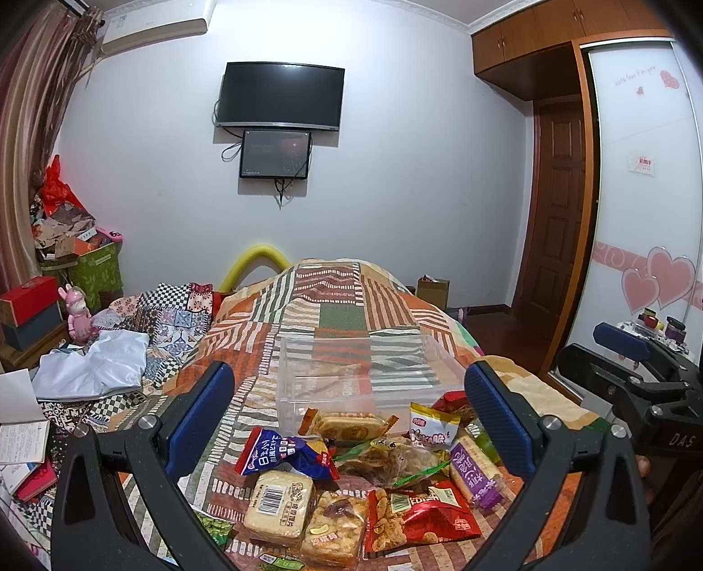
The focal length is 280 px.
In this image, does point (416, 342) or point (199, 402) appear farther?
point (416, 342)

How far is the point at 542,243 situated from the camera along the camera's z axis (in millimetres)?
1897

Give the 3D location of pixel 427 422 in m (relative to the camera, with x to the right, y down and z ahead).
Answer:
(0.083, 0.150, 0.270)

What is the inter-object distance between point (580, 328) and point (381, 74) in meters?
1.939

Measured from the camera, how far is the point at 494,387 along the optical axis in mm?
86

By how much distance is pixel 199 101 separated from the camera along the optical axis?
1.205 m

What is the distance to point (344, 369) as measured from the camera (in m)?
0.475

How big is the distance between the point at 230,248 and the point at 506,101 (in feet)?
8.153

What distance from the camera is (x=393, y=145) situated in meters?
1.630

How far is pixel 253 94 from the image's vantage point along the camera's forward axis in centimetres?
124.1

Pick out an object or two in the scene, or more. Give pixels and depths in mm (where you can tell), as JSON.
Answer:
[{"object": "red chip bag", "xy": [422, 517], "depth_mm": 171}, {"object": "bedspread", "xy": [345, 305], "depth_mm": 703}, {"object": "purple wafer pack", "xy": [476, 476], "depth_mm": 207}, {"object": "wardrobe", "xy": [643, 219]}, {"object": "pale biscuit pack", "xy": [280, 505], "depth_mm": 182}, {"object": "quilt", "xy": [171, 324], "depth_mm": 863}]

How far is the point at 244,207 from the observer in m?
1.512

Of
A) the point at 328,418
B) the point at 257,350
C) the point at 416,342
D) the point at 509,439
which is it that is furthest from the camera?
the point at 416,342

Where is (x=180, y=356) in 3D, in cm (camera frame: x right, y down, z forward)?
(-55.3, 22.9, 75.4)

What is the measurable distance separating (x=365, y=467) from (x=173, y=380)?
40.8cm

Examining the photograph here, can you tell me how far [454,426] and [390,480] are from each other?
3.42 inches

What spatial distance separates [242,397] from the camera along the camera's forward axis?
36.2cm

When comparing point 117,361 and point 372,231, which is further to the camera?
point 372,231
